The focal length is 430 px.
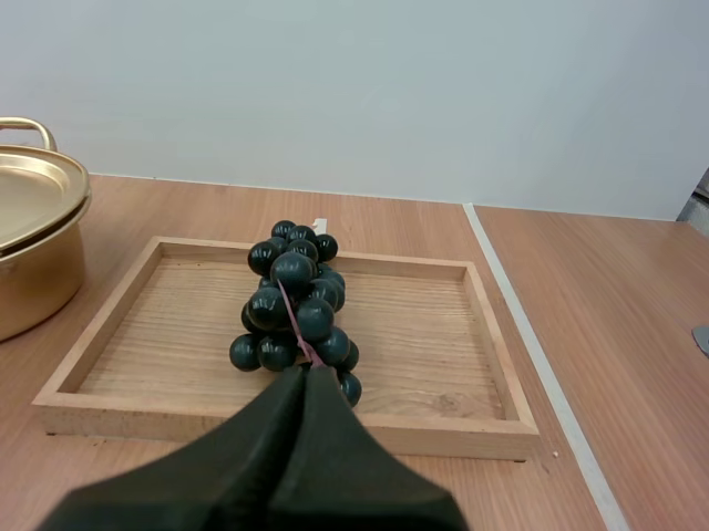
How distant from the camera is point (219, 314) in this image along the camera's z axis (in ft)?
0.98

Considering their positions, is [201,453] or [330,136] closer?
[201,453]

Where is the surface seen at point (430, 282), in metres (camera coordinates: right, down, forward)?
(0.060, 0.010, 0.351)

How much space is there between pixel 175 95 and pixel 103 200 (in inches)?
5.00

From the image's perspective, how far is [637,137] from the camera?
0.45 metres

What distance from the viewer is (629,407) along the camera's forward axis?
0.28m

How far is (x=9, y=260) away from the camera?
0.23 meters

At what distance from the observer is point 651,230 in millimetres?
484

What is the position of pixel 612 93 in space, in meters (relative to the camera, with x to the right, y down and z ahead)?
(0.254, -0.177, 0.424)

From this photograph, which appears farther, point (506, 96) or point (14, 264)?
point (506, 96)

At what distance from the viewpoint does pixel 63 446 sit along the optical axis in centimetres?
22.1

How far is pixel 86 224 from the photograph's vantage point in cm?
39.0

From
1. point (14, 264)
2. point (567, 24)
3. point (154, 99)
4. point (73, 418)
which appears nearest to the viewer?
point (73, 418)

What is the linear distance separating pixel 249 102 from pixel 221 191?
99 mm

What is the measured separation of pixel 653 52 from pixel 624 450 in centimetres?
37.0

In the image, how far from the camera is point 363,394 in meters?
0.26

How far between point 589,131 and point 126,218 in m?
0.47

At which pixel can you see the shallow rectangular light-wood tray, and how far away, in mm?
(487,332), 291 mm
